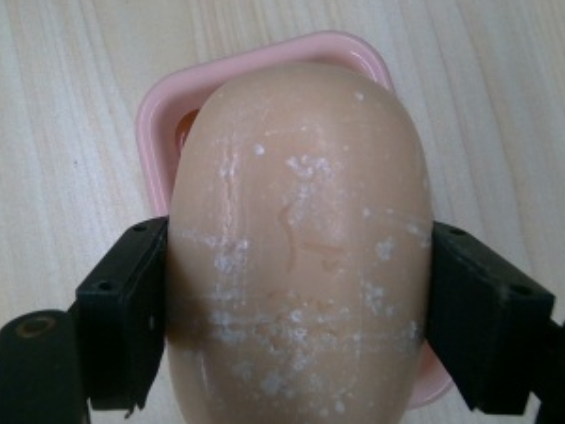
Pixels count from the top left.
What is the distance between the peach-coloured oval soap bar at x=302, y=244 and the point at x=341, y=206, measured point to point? Around 1.0cm
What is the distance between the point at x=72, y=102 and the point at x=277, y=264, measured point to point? Around 13.8cm
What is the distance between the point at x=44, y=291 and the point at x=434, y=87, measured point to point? Around 17.6cm
